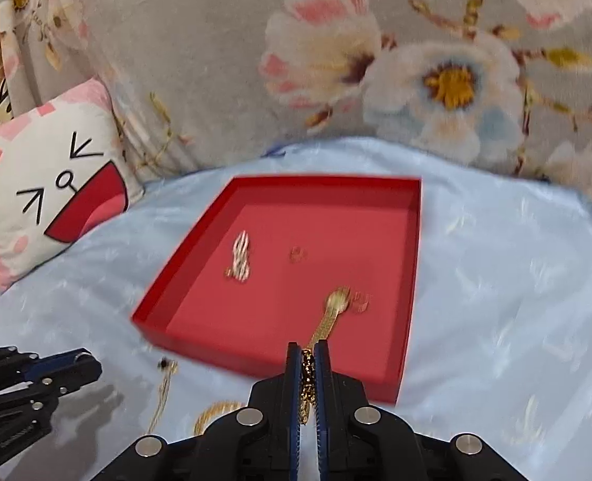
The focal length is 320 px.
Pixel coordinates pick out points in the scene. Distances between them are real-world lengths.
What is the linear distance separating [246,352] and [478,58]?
0.397 metres

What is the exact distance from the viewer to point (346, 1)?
0.308 metres

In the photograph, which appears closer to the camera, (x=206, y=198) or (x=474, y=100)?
(x=474, y=100)

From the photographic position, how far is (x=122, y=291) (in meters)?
0.383

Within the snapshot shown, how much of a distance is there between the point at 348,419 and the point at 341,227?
1.028 feet

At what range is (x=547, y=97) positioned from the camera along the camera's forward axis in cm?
28.4

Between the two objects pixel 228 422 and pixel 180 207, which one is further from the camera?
pixel 180 207

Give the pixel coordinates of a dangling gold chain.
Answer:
[307, 382]

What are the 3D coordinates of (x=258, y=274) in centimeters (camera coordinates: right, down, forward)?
(-4.0, 3.7, 34.8)

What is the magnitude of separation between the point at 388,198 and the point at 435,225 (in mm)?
64

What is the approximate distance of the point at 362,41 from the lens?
34.4 cm

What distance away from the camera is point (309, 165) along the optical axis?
462mm

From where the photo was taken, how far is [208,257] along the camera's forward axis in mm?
383

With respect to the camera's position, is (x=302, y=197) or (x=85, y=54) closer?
(x=302, y=197)

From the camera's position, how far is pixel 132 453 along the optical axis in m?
0.058

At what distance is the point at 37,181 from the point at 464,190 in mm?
696

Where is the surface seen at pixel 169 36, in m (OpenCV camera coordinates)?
(-0.202, -0.329, 0.414)

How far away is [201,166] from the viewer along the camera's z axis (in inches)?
23.60
